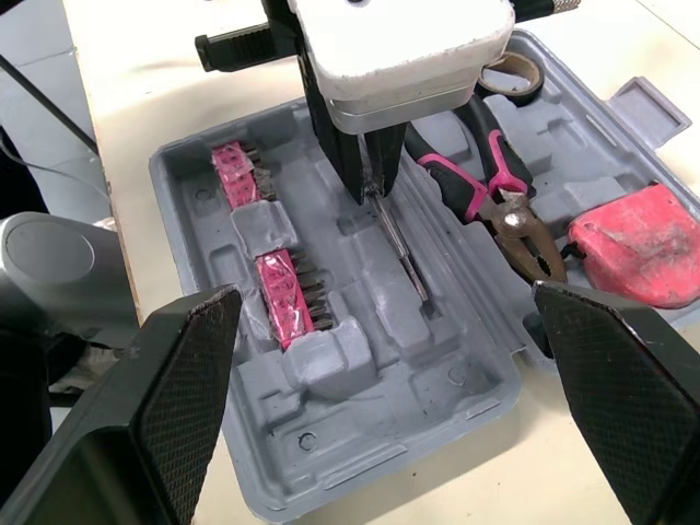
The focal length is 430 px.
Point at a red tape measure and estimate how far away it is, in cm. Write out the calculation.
Pixel: (640, 240)
Opposite edges: (620, 198), (664, 308)
Size in the image = √((664 − 620)² + (308 − 198)²) = 118 px
True size ≈ 5.5 cm
Distance = focal length × true size ÷ size in the image = 430 × 5.5 ÷ 118 = 20.0 cm
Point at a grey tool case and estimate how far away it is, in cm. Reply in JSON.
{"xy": [372, 439], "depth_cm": 17.3}
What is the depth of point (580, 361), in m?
0.083
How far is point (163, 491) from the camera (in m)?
0.062
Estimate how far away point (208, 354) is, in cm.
7.8
